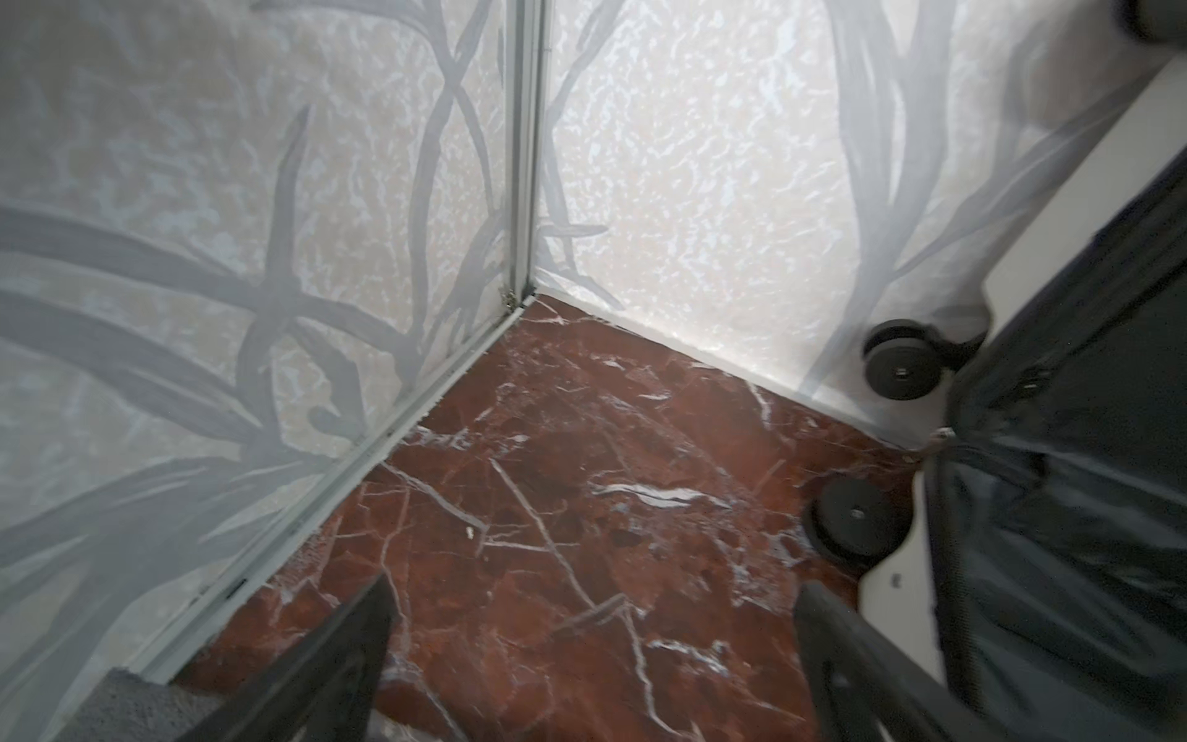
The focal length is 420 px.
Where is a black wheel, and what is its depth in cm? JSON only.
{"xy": [904, 366], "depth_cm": 36.8}
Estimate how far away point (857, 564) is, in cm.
33.7
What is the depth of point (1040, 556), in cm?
33.6
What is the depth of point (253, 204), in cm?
25.2
